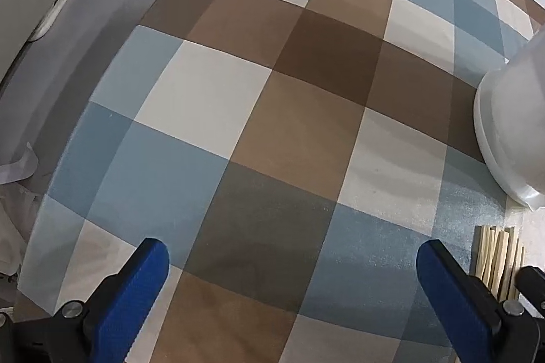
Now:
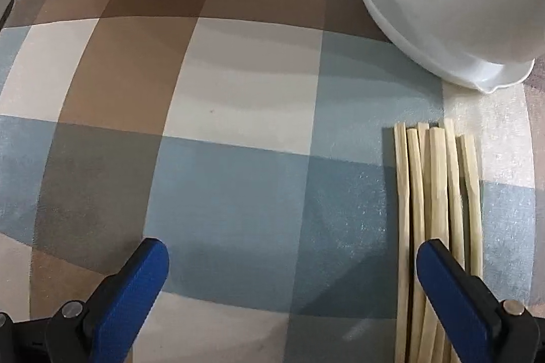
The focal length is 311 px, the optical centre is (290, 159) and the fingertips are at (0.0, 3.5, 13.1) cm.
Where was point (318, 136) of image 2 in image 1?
[437, 224]
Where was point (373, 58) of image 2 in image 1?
[473, 173]
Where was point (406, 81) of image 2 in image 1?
[488, 193]
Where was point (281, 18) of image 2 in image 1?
[422, 127]
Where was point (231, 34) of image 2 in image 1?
[388, 131]
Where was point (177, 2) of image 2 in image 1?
[345, 84]
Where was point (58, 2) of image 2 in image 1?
[216, 28]
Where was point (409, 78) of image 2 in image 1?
[490, 191]
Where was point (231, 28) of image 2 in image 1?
[388, 125]
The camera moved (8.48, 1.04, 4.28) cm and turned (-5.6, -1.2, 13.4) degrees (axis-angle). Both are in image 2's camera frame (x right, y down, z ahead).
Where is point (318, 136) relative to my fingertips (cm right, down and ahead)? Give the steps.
In image 1: (437, 224)
Lens distortion: too large to triangulate
Depth by eye ≈ 12.7 cm
Right of the camera = (x - centre x) · depth / focal length = (318 - 290) · 12.7 / 311 = 1.1 cm
Down from the camera = (y - centre y) · depth / focal length = (136 - 159) · 12.7 / 311 = -0.9 cm
Offset = (right, down, depth) - fingertips = (1.1, -0.9, 12.7) - (0.0, 3.5, 13.1) = (1.1, -4.4, -0.4) cm
Would the fingertips close on that exact spot? no
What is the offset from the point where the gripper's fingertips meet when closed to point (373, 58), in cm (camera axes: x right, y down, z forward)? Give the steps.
In image 1: (473, 173)
Lens distortion: too large to triangulate
Depth by eye ≈ 13.9 cm
Right of the camera ≈ 3.9 cm
Down from the camera ≈ -4.8 cm
Offset = (right, down, depth) - fingertips = (3.9, -4.8, 13.9) - (0.0, 3.5, 13.1) = (3.9, -8.3, 0.8) cm
Would the fingertips close on that exact spot? no
